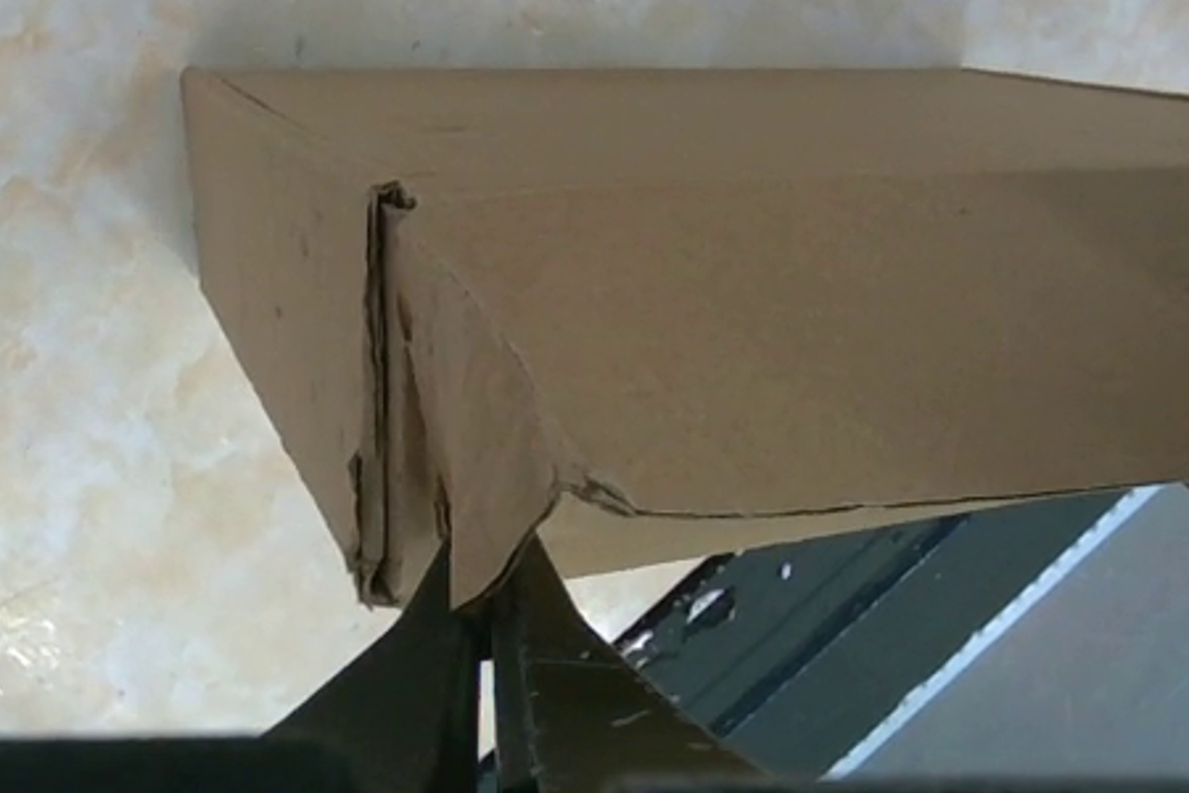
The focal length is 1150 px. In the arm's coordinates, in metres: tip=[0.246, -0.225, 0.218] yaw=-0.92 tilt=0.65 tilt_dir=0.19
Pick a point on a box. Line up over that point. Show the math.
Box: at (675, 315)
Going straight down, the gripper lands at: (272, 283)
Error right in the picture ~ 0.018 m
Error up in the picture ~ 0.033 m, ignoring height (the point only appears below the landing spot because of the viewpoint)
Picture right, in the arm's axes = (cos(yaw), sin(yaw)) = (cos(-0.92), sin(-0.92)) = (0.606, -0.796)
Picture up, in the arm's axes = (-sin(yaw), cos(yaw)) = (0.796, 0.606)
Move = error right * picture right + error up * picture up = 0.018 * (0.606, -0.796) + 0.033 * (0.796, 0.606) = (0.037, 0.006) m
New position = tip + move = (0.246, -0.225) + (0.037, 0.006) = (0.283, -0.219) m
Distance to move = sqrt(0.037**2 + 0.006**2) = 0.037 m
Lined up before the move (within 0.02 m)? 0.037 >= 0.02, so no
